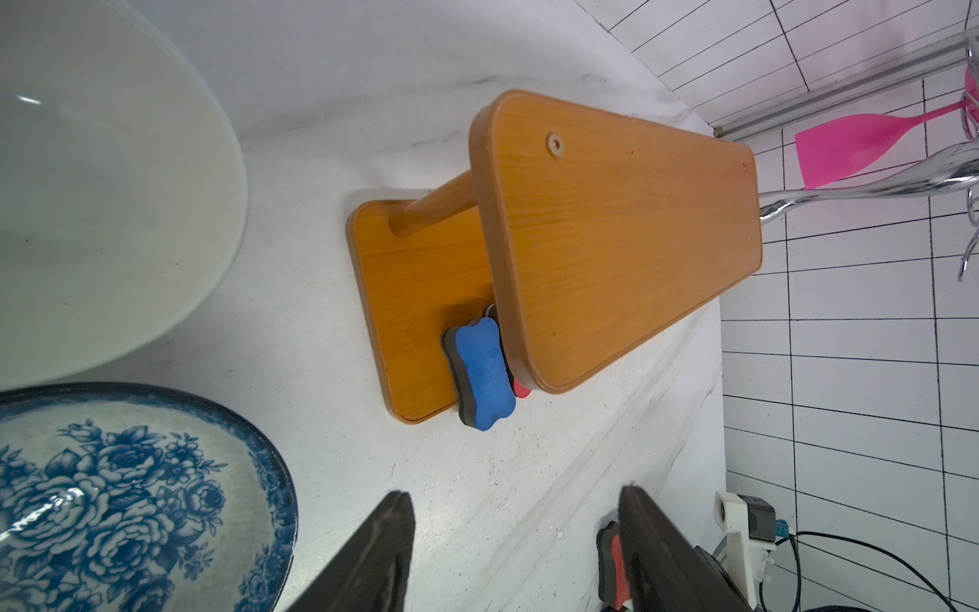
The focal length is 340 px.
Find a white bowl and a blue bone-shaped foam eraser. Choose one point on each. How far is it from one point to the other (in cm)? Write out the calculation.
White bowl: pixel (124, 189), depth ~ 14.5 cm
Blue bone-shaped foam eraser: pixel (470, 342), depth ~ 23.3 cm
Difference across the image ~ 15.5 cm
Depth difference = 23.3 - 14.5 = 8.8 cm
Straight-line distance = sqrt(difference across the image**2 + depth difference**2) = sqrt(15.5**2 + 8.8**2) = 17.8 cm
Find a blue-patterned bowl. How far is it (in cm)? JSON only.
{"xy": [148, 493], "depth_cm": 14.4}
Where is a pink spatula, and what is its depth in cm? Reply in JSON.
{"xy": [838, 147], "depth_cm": 48.3}
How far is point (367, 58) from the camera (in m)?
0.22
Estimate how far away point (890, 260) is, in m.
0.52
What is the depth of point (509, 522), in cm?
29.0
